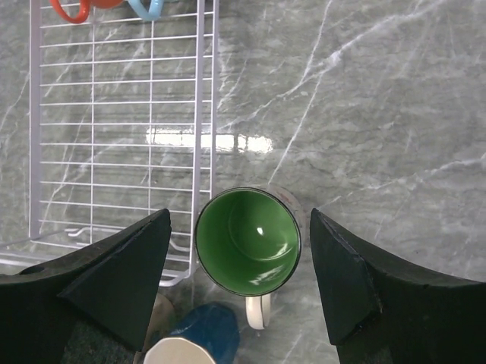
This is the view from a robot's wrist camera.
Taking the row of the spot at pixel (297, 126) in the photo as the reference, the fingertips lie below it.
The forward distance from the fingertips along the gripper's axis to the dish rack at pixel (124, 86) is 29.3 cm.
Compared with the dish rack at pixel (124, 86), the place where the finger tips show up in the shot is lower.
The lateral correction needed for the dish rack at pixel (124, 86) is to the left.
